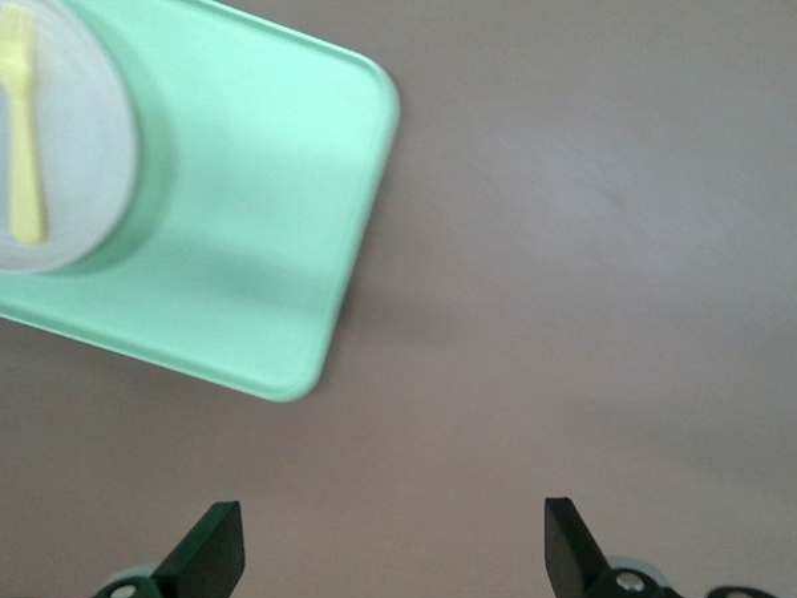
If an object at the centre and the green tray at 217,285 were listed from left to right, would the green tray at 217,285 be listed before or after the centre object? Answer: before
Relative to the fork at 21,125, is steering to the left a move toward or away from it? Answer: toward
